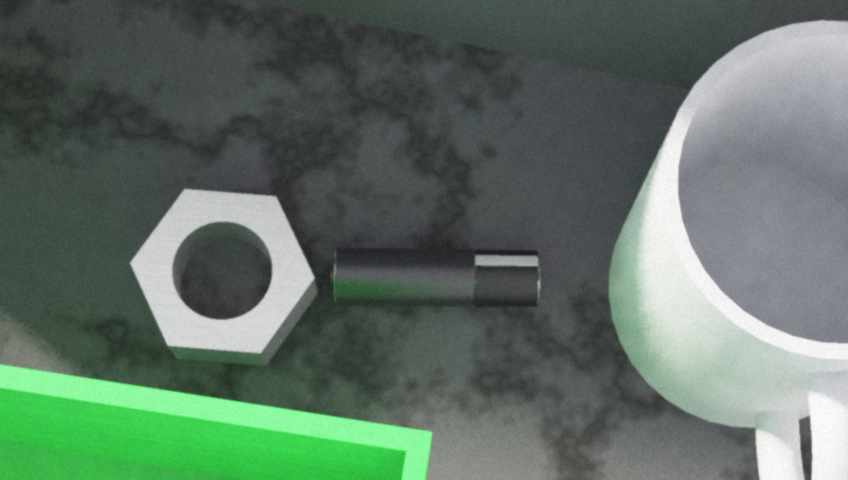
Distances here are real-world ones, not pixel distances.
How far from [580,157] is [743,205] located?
43mm

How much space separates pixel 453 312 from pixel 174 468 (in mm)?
79

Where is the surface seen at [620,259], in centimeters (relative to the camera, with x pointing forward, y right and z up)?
(49.6, 4.7, -0.5)

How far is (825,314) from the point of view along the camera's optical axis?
1.697 feet

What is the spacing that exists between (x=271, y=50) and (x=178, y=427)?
147 millimetres

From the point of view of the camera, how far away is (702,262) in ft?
1.705

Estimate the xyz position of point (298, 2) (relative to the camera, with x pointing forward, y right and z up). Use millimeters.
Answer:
(530, -32, 60)

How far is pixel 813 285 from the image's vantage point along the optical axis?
0.519 meters

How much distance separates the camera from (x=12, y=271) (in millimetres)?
521

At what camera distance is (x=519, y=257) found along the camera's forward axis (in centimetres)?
51.0

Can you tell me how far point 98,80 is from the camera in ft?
1.746

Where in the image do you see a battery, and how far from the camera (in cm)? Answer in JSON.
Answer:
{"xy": [436, 277], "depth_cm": 50.8}

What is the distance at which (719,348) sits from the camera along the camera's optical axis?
0.436 m

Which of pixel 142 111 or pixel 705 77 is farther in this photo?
pixel 142 111

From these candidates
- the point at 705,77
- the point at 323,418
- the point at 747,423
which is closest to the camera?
the point at 323,418

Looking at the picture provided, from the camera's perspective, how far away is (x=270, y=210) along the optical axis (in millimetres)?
505

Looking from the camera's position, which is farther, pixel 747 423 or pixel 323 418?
pixel 747 423

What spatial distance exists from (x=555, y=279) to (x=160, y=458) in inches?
4.28
